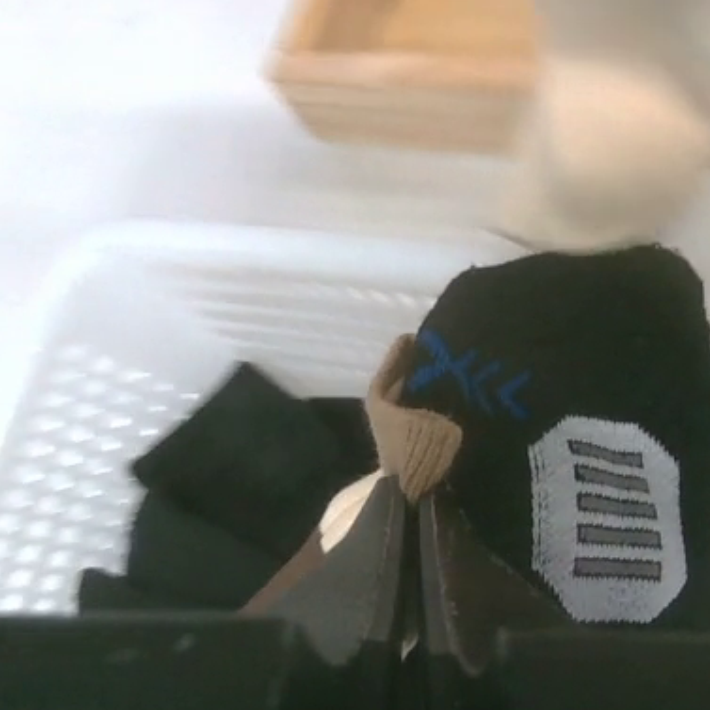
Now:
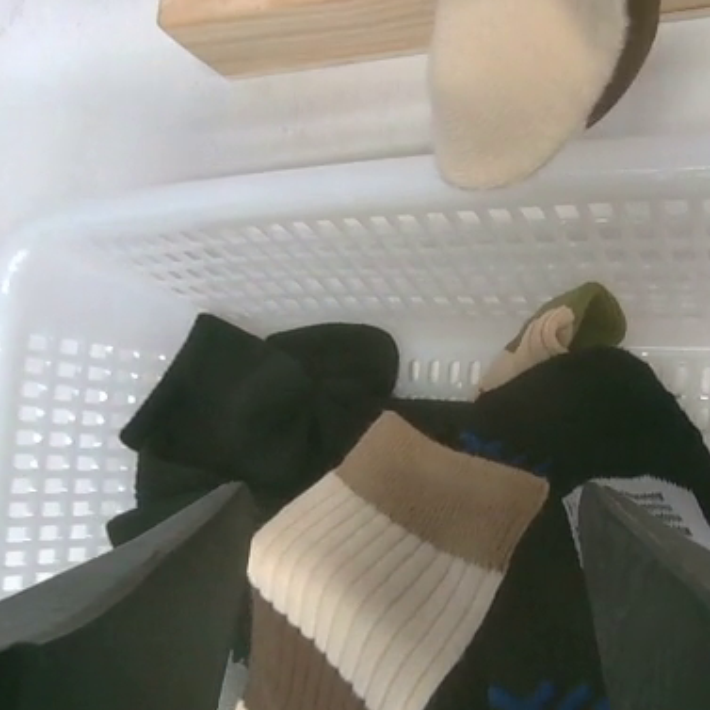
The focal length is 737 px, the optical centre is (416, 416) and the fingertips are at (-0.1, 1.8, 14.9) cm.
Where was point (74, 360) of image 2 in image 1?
[105, 379]
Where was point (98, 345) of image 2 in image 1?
[133, 370]
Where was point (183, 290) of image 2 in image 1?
[231, 334]
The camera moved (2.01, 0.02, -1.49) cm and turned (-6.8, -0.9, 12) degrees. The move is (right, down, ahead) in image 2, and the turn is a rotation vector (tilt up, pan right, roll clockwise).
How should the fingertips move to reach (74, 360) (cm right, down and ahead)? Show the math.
Match in image 1: (105, 379)
Lens distortion: small
Without the rotation = (105, 379) rotated by (6.8, 0.9, -12) degrees = (106, 356)
Disparity in x = 106 - 74 = 32 px
Pixels from centre = 106 - 416 = -310 px
Depth = (focal length × move right - pixels from centre × move ahead) / disparity = (737 × 2.01 - (-310) × (-1.49)) / 32 = (1481.37 - 461.9) / 32 = 1019.47 / 32 = 31.9 cm
Right of the camera = (x - centre x) × depth / focal length = (74 - 416) × 31.9 / 737 = -14.8 cm
Down from the camera = (y - centre y) × depth / focal length = (360 - 416) × 31.9 / 737 = -2.4 cm
Offset = (right, down, depth) - fingertips = (-14.8, -2.4, 31.9) - (-0.1, 1.8, 14.9) = (-14.7, -4.2, 17.0) cm
Would the fingertips close on that exact spot? no
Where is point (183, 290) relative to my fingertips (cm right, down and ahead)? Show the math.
Match in image 1: (231, 334)
Lens distortion: small
Without the rotation = (231, 334) rotated by (6.8, 0.9, -12) degrees = (218, 285)
Disparity in x = 218 - 183 = 35 px
Pixels from centre = 218 - 416 = -198 px
Depth = (focal length × move right - pixels from centre × move ahead) / disparity = (737 × 2.01 - (-198) × (-1.49)) / 35 = (1481.37 - 295.02) / 35 = 1186.35 / 35 = 33.9 cm
Right of the camera = (x - centre x) × depth / focal length = (183 - 416) × 33.9 / 737 = -10.7 cm
Down from the camera = (y - centre y) × depth / focal length = (290 - 416) × 33.9 / 737 = -5.8 cm
Offset = (right, down, depth) - fingertips = (-10.7, -5.8, 33.9) - (-0.1, 1.8, 14.9) = (-10.6, -7.6, 19.0) cm
Would the fingertips close on that exact spot? no
